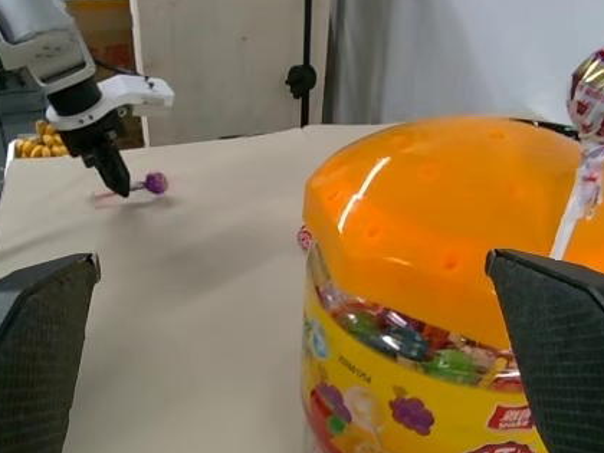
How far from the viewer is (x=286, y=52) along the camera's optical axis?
1216 millimetres

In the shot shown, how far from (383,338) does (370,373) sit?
0.065 feet

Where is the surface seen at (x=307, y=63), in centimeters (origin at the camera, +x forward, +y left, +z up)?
(117.6, -0.7, 33.8)

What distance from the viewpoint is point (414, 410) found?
22.3cm

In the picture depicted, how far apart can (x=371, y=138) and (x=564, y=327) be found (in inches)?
7.40

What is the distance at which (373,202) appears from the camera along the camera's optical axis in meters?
0.219

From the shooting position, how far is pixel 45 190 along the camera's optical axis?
623 millimetres

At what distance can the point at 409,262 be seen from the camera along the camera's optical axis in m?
0.201

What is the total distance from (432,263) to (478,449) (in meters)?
0.082

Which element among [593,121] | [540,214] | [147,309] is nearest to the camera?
[593,121]

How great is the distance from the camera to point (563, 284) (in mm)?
83

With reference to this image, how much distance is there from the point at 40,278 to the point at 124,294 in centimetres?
41.6

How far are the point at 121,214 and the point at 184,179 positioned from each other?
3.96 inches

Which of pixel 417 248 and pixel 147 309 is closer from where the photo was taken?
pixel 417 248

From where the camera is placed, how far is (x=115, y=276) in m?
0.497

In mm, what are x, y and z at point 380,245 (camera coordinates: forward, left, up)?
(208, -28, -7)

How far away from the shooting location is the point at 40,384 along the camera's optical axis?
7.4cm

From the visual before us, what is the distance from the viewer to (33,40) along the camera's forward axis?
1.308ft

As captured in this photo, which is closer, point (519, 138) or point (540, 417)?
point (540, 417)

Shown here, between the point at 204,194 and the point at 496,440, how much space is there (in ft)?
1.511

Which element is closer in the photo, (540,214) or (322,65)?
(540,214)

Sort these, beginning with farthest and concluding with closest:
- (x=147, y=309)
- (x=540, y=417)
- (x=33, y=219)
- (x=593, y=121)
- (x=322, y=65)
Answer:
(x=322, y=65) > (x=33, y=219) > (x=147, y=309) > (x=593, y=121) > (x=540, y=417)

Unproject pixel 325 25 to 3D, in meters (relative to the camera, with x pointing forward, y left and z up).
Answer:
(1.215, -0.048, 0.432)
